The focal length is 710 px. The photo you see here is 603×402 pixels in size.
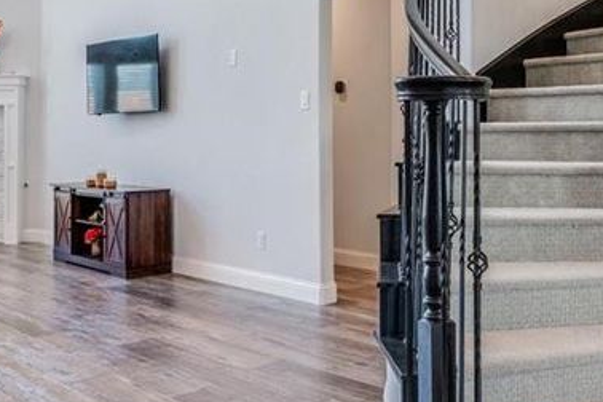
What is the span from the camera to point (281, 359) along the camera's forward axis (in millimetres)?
3603

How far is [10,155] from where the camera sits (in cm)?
837

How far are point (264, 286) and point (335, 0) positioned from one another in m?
2.46

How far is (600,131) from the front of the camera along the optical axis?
3024mm

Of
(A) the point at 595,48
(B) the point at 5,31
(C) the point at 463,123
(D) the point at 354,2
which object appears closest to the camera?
(C) the point at 463,123

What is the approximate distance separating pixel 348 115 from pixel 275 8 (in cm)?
131

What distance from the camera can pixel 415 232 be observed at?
200 centimetres

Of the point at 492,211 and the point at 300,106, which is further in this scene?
the point at 300,106

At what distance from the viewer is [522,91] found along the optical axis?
11.4ft

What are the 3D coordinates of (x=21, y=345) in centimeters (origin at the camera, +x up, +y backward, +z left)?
(-71, -416, 137)

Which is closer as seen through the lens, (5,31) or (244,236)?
(244,236)

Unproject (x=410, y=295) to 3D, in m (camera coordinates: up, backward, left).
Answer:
(-0.26, -1.96, -0.30)

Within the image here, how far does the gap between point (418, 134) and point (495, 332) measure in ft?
2.86

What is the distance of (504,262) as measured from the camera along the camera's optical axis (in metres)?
2.71

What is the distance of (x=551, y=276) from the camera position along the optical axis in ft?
8.03

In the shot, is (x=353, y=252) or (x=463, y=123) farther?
(x=353, y=252)

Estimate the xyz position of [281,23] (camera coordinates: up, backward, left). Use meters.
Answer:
(1.23, -4.98, 0.13)

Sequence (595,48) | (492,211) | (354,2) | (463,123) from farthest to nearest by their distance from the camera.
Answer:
(354,2), (595,48), (492,211), (463,123)

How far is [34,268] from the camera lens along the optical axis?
6628 millimetres

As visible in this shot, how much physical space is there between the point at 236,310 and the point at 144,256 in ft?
5.04

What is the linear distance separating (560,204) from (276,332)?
1.83 metres

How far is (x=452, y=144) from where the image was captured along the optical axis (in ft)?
6.90

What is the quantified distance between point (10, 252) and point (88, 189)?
5.36 ft
